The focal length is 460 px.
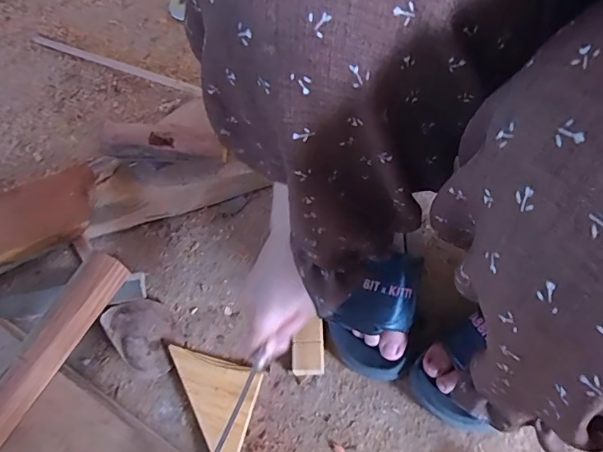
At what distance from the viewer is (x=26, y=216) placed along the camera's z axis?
615mm

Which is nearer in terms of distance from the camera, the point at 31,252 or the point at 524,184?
the point at 524,184

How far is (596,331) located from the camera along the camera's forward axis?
0.104 meters

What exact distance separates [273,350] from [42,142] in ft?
1.779

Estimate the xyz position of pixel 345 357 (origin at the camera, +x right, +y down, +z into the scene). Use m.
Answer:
(0.049, 0.143, 0.514)

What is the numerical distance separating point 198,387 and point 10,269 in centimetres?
31.1

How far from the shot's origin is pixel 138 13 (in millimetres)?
863

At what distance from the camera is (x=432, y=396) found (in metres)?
0.481

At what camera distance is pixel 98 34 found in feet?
2.782

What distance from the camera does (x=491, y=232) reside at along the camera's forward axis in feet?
0.415

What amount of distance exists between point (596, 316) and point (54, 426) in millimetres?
510

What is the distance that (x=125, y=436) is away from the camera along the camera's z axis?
1.545 ft

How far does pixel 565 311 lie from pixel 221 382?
1.555 feet

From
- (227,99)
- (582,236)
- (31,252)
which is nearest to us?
(582,236)

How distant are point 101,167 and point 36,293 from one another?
7.30 inches

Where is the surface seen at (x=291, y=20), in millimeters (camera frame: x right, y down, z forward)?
(-3, -59, 131)

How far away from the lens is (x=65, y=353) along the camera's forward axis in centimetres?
49.1

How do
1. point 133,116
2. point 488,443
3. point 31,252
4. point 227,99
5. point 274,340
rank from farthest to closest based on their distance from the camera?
1. point 133,116
2. point 31,252
3. point 488,443
4. point 274,340
5. point 227,99

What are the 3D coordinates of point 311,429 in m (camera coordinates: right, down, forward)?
(0.012, 0.219, 0.512)

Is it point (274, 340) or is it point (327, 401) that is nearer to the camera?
point (274, 340)

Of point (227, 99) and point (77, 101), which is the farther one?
point (77, 101)

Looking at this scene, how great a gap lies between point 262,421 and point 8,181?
51.5cm

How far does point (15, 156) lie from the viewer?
73.0 cm
